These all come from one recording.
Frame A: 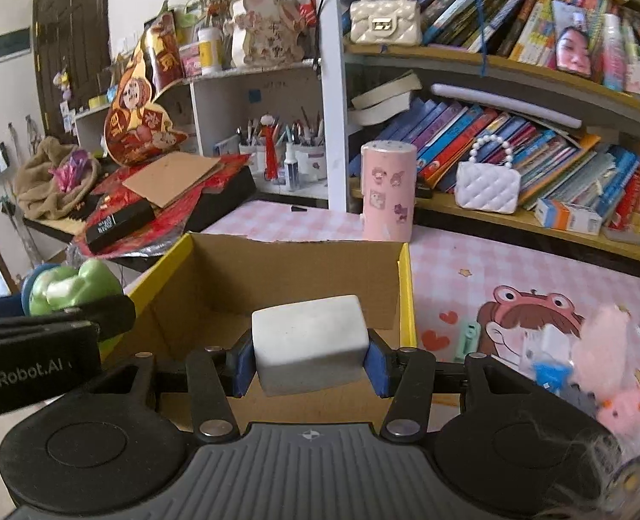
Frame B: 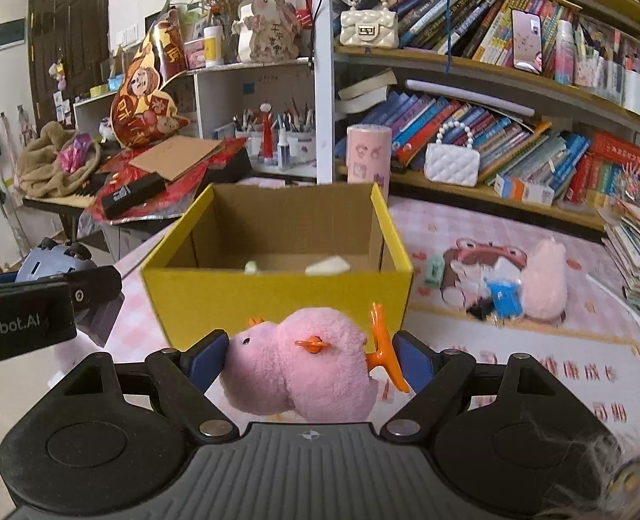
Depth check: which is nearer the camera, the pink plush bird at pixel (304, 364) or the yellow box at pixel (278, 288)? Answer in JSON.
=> {"value": "pink plush bird"}
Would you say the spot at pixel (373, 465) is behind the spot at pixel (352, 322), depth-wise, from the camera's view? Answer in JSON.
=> {"value": false}
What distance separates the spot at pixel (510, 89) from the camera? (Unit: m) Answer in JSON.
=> {"value_m": 0.600}
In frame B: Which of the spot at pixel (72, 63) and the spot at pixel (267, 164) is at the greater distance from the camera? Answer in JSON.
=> {"value": "spot at pixel (72, 63)"}
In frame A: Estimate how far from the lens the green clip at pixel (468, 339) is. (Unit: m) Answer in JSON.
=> {"value_m": 0.330}
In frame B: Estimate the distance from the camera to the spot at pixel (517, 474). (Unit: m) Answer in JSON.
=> {"value_m": 0.039}
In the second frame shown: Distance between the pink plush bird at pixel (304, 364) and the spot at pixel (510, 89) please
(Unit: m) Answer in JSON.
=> {"value_m": 0.820}
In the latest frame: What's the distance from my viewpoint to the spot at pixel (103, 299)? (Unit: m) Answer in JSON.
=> {"value_m": 0.119}
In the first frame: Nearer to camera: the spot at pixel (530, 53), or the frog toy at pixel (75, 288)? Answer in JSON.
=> {"value": "frog toy at pixel (75, 288)"}
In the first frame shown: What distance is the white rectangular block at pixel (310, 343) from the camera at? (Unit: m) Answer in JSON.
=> {"value_m": 0.121}
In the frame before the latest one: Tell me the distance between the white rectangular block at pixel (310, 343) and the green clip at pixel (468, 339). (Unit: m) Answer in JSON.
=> {"value_m": 0.278}
